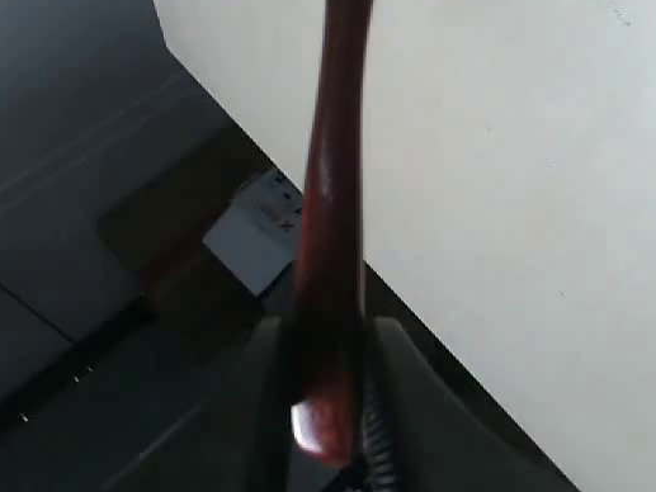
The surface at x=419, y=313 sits 56.3 centimeters from the camera.
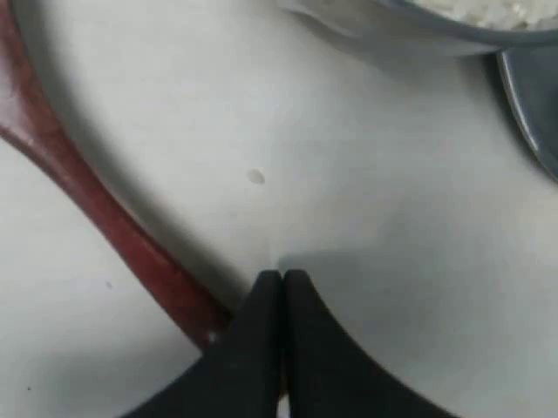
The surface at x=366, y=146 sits 14.1 centimeters from the camera.
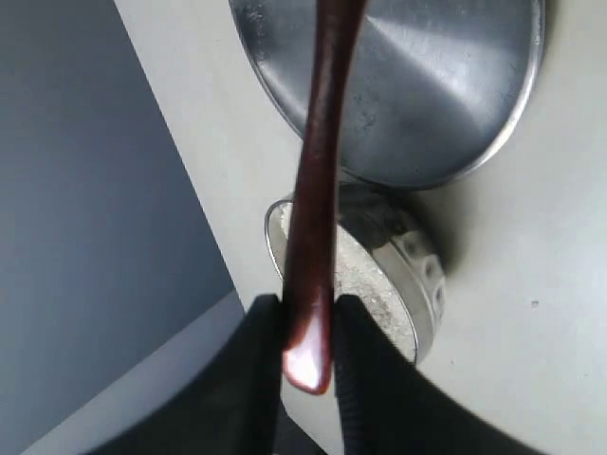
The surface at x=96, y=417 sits 101.0 centimeters from the camera.
